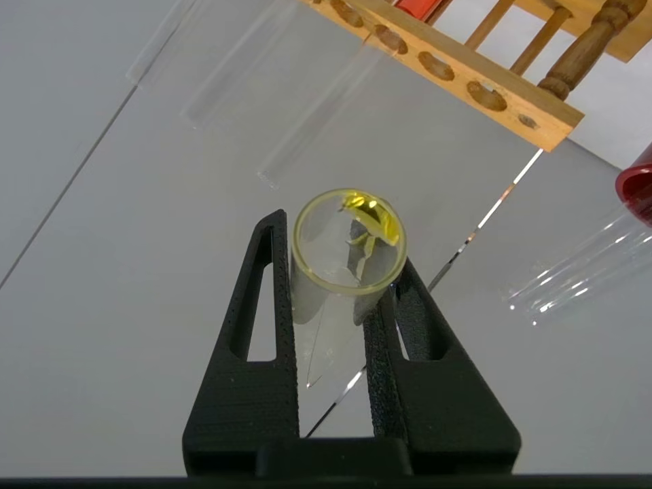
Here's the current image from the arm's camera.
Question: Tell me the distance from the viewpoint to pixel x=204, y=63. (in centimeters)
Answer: Roughly 47.6 cm.

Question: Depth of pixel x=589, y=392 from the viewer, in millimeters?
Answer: Roughly 401 mm.

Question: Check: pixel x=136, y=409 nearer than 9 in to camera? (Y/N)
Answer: N.

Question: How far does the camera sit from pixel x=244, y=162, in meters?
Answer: Roughly 0.464 m.

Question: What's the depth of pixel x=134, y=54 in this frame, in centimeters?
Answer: Roughly 49.0 cm.

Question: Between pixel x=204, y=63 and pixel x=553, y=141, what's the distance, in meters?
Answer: Roughly 0.385 m.

